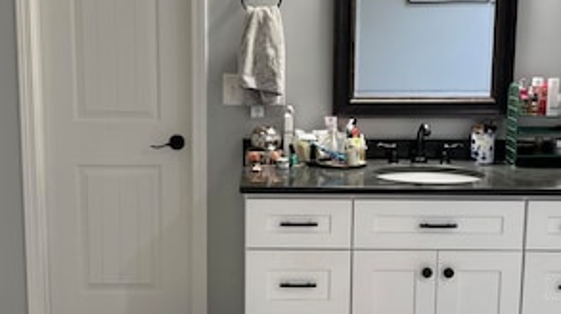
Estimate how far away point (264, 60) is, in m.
3.453
